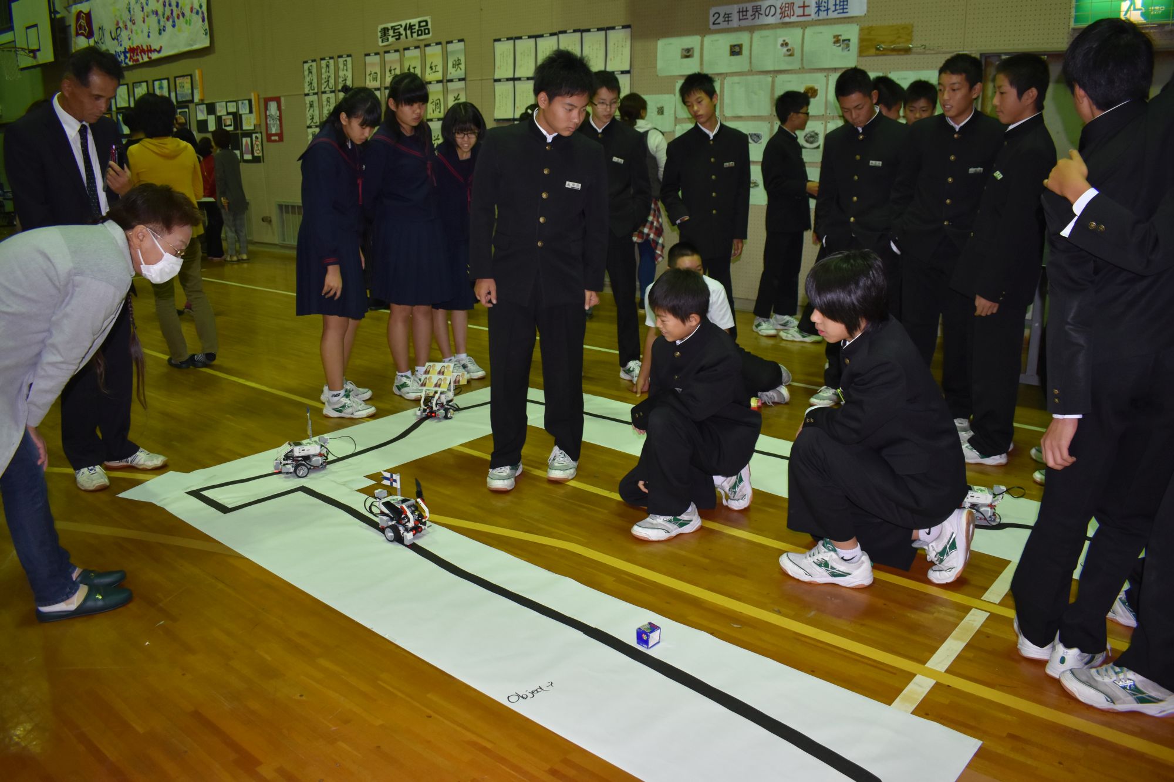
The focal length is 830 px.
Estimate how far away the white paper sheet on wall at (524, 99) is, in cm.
835.2
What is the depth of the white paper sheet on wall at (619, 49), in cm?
759.4
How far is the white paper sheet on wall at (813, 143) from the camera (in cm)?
664.1
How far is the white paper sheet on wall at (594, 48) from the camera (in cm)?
774.2
